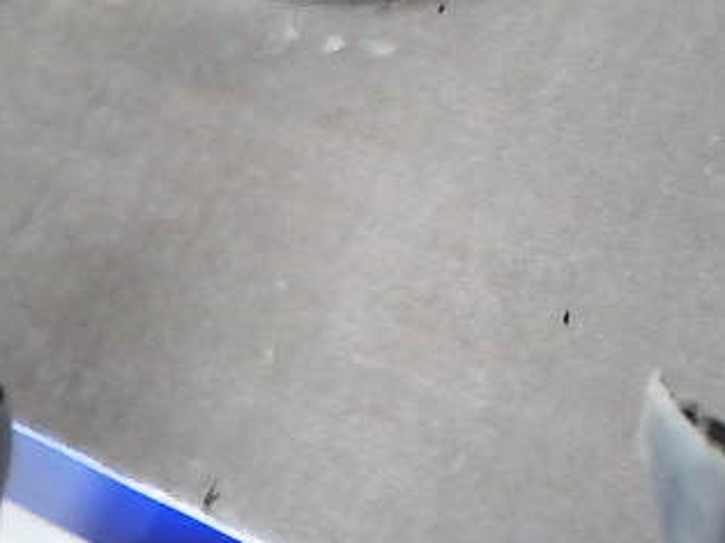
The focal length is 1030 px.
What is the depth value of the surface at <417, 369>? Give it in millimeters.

425

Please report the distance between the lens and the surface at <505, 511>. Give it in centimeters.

39.8

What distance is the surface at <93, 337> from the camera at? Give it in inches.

18.0

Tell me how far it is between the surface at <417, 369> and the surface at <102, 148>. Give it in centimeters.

19.1

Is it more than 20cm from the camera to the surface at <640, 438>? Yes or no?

Yes

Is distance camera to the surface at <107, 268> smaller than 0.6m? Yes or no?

Yes

